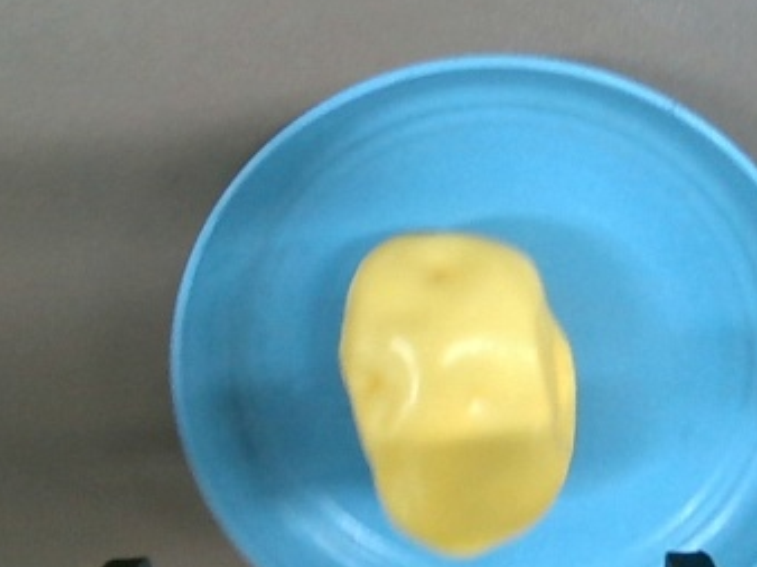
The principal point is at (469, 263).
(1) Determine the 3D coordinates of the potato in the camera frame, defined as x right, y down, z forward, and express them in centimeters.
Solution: (-0.3, 3.4, 23.7)
